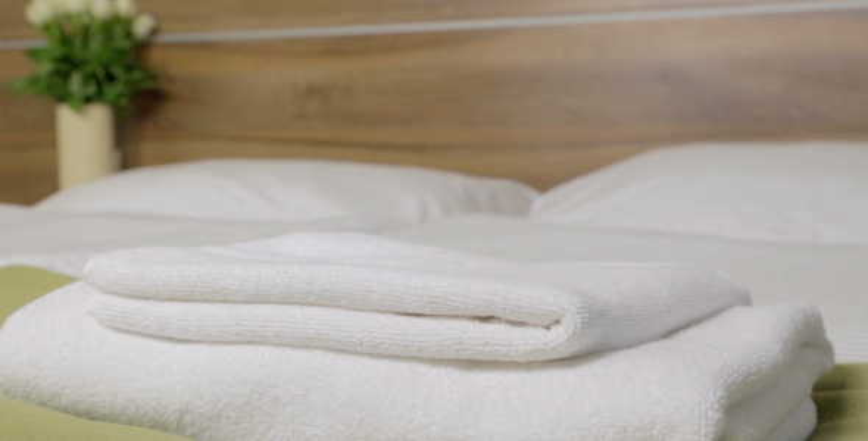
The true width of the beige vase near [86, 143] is 0.08 metres.
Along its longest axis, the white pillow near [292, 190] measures 0.60 metres.
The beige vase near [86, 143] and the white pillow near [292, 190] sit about 0.44 metres from each other.
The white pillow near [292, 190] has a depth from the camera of 1.62 metres.
